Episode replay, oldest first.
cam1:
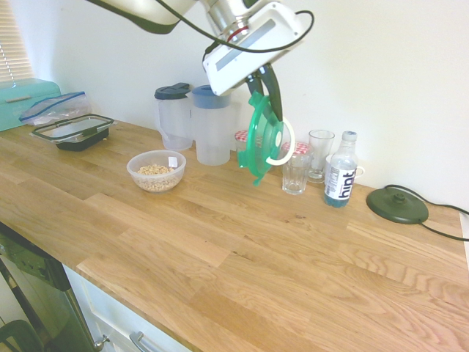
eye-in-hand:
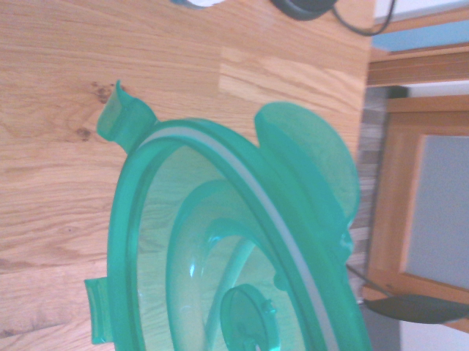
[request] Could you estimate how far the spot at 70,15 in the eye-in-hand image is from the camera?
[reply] Approximately 0.368 m.
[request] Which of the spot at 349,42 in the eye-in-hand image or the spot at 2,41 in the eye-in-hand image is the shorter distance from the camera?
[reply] The spot at 2,41 in the eye-in-hand image.
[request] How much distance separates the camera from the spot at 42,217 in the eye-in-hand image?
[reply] Approximately 0.370 m.
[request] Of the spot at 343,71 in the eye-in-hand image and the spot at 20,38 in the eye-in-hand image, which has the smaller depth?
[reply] The spot at 20,38 in the eye-in-hand image.
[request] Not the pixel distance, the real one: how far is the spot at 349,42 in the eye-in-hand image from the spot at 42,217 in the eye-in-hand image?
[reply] Approximately 0.449 m.
